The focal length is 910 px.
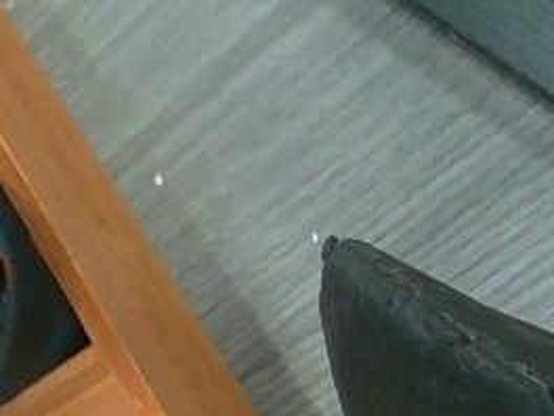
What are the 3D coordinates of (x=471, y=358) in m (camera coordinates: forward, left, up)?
(0.103, -0.019, -0.015)

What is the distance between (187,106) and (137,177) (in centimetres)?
2.5

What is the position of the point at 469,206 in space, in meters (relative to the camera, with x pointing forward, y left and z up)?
(0.233, -0.044, 0.001)

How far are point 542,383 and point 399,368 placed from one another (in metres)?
0.03

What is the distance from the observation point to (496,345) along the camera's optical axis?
0.10 m

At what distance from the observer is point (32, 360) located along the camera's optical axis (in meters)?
0.20

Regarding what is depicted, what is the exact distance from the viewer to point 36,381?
8.08 inches

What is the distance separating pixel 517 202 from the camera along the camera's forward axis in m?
0.23

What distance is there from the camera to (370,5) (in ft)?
0.78

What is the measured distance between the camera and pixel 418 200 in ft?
0.77

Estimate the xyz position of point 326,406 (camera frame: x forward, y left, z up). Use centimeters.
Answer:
(24.3, -1.1, -5.0)

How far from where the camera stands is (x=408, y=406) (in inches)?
4.73

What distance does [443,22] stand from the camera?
0.22 meters

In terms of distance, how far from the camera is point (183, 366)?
22.5 cm
